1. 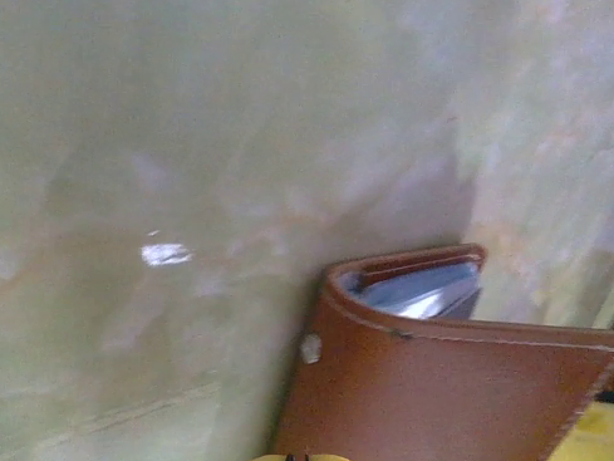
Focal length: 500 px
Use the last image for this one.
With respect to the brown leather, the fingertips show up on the left side of the frame.
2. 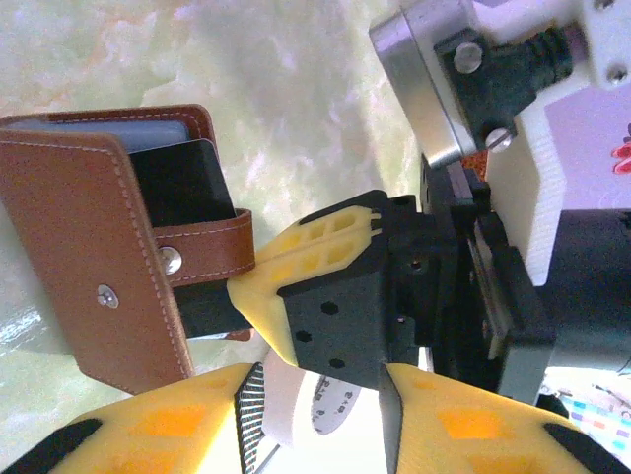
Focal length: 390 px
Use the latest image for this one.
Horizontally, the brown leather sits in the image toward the left.
